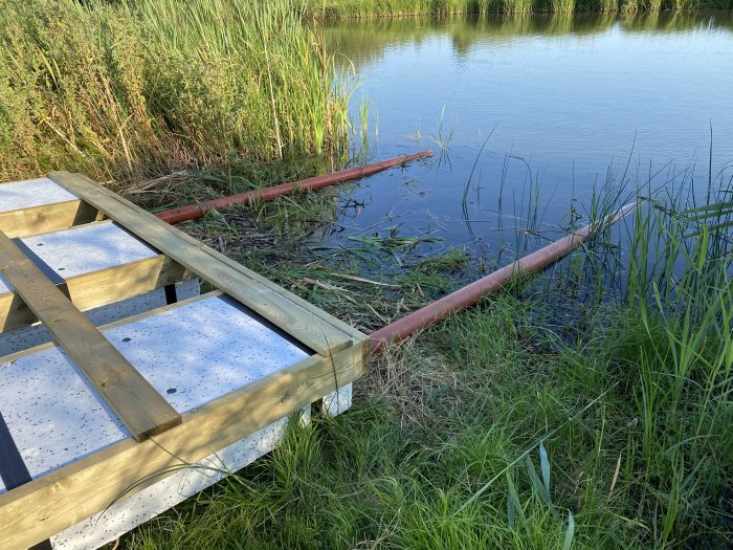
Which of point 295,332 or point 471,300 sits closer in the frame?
point 295,332

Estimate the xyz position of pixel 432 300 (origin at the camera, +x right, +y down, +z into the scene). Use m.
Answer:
(0.38, 0.14, 3.29)

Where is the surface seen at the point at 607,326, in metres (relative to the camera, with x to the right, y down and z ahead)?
(1.23, 0.26, 2.97)

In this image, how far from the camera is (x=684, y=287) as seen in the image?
7.54 feet

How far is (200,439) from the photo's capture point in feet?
5.23

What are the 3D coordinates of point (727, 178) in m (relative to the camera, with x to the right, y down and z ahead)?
(3.22, -0.86, 5.19)

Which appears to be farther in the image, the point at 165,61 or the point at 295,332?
the point at 165,61

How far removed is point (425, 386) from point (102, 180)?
10.6 ft

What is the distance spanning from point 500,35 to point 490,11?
4471 millimetres

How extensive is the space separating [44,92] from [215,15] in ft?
5.40

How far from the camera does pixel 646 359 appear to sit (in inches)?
83.1

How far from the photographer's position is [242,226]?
13.7ft

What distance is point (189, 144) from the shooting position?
16.5 feet

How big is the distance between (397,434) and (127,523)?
3.03 ft

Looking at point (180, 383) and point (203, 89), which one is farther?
point (203, 89)

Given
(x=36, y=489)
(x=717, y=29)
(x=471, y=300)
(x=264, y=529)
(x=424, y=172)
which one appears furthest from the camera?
(x=717, y=29)

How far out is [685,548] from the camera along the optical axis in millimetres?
1750

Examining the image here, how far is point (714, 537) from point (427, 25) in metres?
16.9

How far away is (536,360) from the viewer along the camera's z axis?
8.80 ft

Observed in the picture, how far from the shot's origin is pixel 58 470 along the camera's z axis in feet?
4.48

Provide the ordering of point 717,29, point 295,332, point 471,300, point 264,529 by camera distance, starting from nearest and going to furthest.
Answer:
1. point 264,529
2. point 295,332
3. point 471,300
4. point 717,29

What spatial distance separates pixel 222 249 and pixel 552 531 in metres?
2.77

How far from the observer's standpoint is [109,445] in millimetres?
1464
